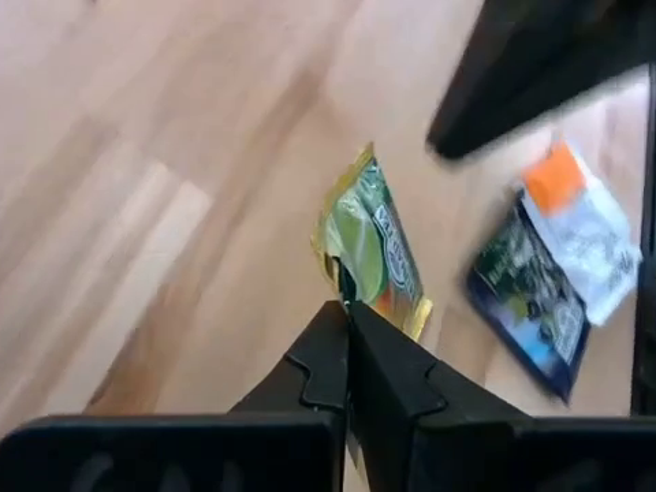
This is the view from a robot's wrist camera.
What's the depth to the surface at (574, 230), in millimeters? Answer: 217mm
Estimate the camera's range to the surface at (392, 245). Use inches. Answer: 5.1in
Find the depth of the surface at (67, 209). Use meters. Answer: 0.106m
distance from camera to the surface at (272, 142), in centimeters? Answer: 14.2cm
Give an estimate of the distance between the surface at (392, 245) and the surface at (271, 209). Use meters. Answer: 0.039m
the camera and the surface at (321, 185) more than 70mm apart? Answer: yep
